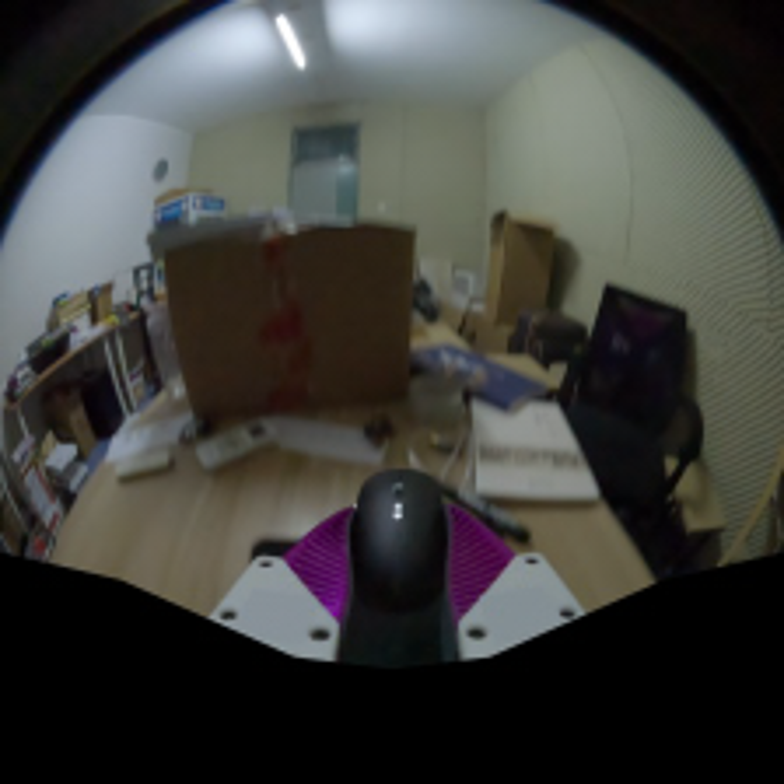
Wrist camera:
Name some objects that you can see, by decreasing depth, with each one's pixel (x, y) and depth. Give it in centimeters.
blue white box: [197, 208], 233.7 cm
brown cardboard box: [481, 334], 223.3 cm
brown cardboard box: [519, 264], 183.6 cm
blue book: [491, 383], 57.6 cm
white paper sheet: [292, 432], 47.1 cm
brown cardboard box: [320, 316], 45.6 cm
white power strip: [236, 442], 40.9 cm
white book: [530, 453], 40.2 cm

